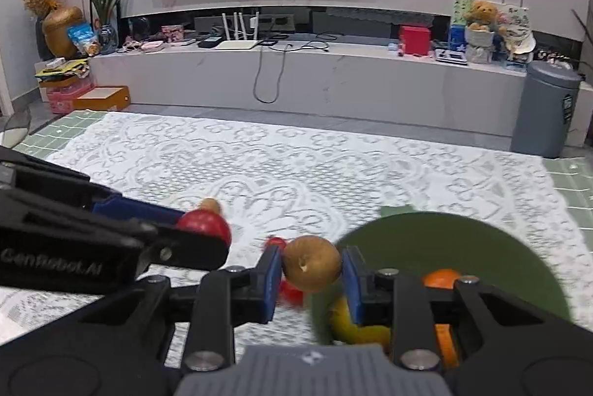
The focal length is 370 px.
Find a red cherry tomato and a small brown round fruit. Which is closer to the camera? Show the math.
Red cherry tomato: pixel (216, 230), depth ≈ 18.1 cm
Small brown round fruit: pixel (311, 258), depth ≈ 14.0 cm
Comparison: 14.0 < 18.1
Answer: small brown round fruit
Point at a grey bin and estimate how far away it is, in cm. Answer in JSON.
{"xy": [551, 88], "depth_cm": 119.1}
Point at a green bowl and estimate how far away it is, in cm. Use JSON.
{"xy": [420, 243], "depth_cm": 31.5}
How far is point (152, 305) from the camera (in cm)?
7.5
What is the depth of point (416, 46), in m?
1.599
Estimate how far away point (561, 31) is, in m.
1.473
